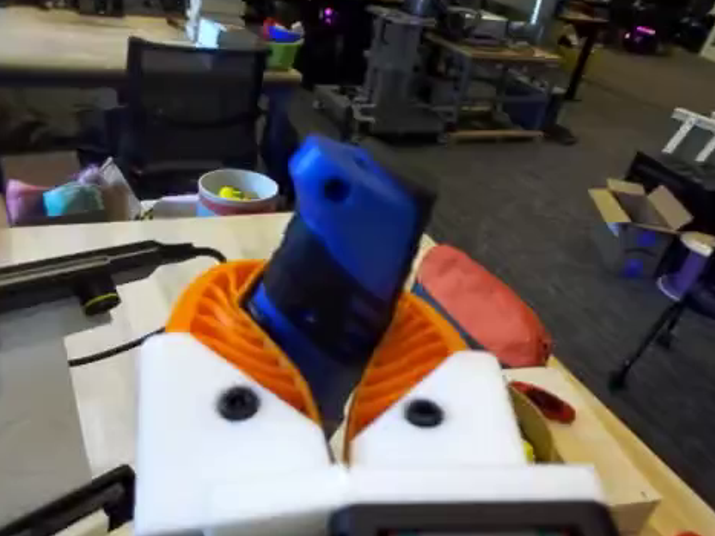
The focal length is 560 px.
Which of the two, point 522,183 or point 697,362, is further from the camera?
point 522,183

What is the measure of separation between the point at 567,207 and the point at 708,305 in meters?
1.971

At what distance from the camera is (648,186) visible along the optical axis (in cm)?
346.3

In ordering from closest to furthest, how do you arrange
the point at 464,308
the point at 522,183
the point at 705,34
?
the point at 464,308 → the point at 522,183 → the point at 705,34

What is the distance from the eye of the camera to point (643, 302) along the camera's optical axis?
304.2 cm

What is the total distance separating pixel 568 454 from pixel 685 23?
7809 mm

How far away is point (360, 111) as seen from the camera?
4.340 m

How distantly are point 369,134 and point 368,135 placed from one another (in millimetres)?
17

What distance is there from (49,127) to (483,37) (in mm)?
3324

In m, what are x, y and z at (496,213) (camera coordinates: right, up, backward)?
(0.901, 0.355, -3.682)

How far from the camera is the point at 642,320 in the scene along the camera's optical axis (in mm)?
2869

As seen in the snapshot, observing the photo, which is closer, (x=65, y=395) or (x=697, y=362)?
(x=65, y=395)

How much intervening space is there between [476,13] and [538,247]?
6.840ft

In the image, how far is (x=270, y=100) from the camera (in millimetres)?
2325

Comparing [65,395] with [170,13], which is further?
[170,13]

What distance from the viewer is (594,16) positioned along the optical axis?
578.7 centimetres

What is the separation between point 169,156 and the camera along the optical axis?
1.945 metres

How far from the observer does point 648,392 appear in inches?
93.51

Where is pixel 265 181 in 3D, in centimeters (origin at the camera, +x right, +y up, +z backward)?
(-19.1, 18.0, -115.0)

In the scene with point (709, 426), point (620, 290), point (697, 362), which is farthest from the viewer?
point (620, 290)

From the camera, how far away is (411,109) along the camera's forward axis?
4.633 meters

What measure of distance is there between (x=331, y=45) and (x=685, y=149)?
2.810 metres

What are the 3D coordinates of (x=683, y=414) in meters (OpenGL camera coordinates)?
(1.297, -0.583, -2.306)
